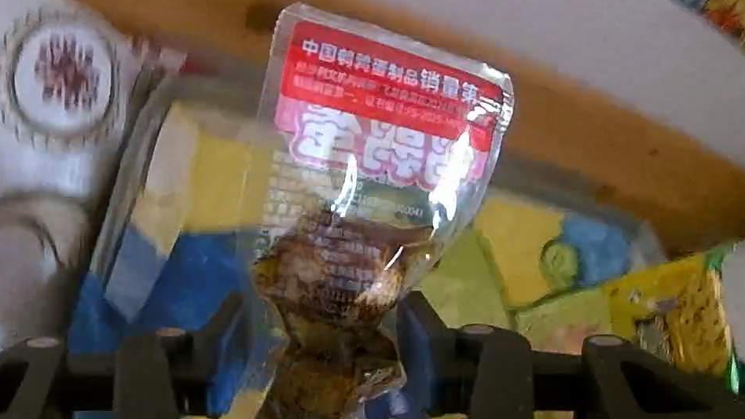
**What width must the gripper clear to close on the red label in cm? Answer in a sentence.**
The estimated width of the red label is 1.7 cm.

